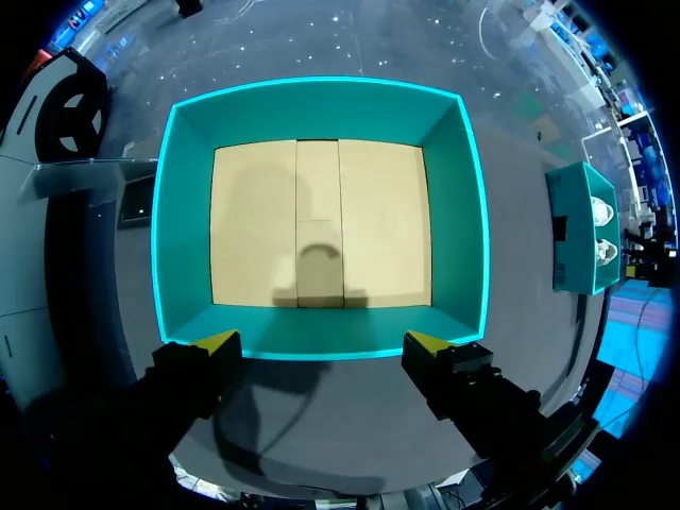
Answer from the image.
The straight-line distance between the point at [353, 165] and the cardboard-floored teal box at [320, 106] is 10.8 cm.
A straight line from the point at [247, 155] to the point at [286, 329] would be 27.1 cm long.
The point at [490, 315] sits 34.8 cm from the camera.
